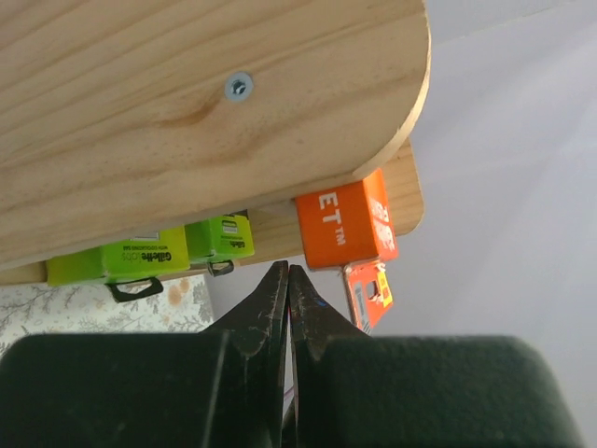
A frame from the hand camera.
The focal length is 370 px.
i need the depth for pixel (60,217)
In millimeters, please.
Approximately 138 millimeters

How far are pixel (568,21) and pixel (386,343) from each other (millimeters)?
Approximately 857 millimeters

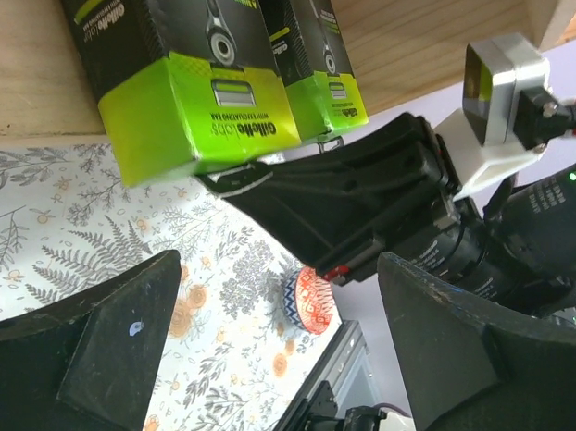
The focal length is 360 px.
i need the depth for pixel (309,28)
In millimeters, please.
Approximately 285 millimeters

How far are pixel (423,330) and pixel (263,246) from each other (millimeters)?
Approximately 520 millimeters

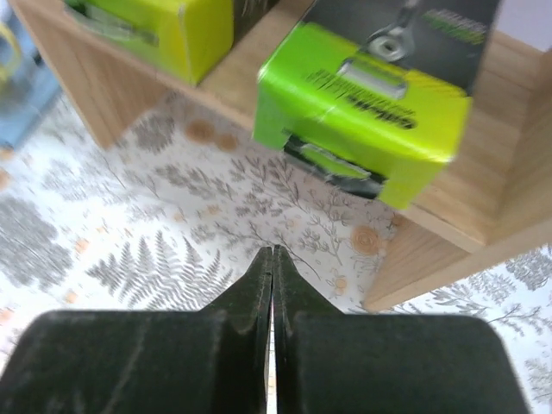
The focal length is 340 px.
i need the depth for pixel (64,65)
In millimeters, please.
Approximately 318 millimeters

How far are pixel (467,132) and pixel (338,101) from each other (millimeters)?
Approximately 121 millimeters

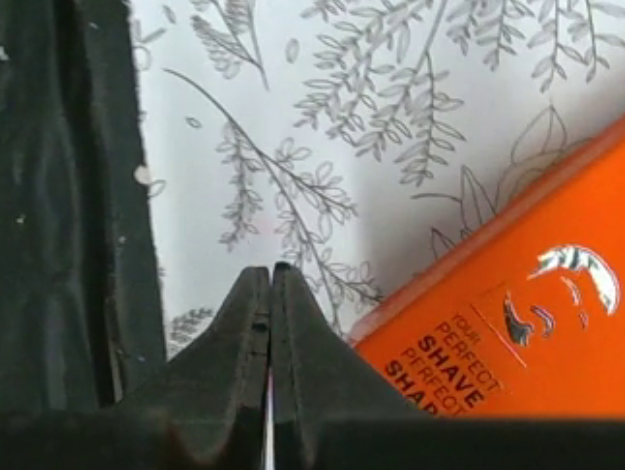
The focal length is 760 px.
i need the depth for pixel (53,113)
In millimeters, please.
Approximately 221 millimeters

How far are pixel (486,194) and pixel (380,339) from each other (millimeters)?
Approximately 45 millimeters

